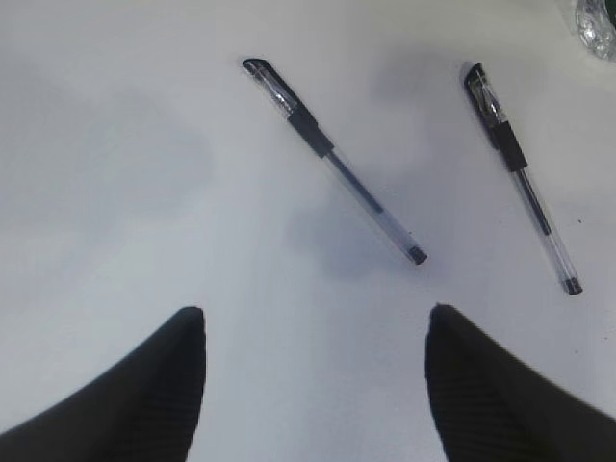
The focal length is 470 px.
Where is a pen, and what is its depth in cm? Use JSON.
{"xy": [264, 74], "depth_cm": 26.2}
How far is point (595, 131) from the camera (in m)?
0.302
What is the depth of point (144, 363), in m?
0.089
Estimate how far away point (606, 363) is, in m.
0.294
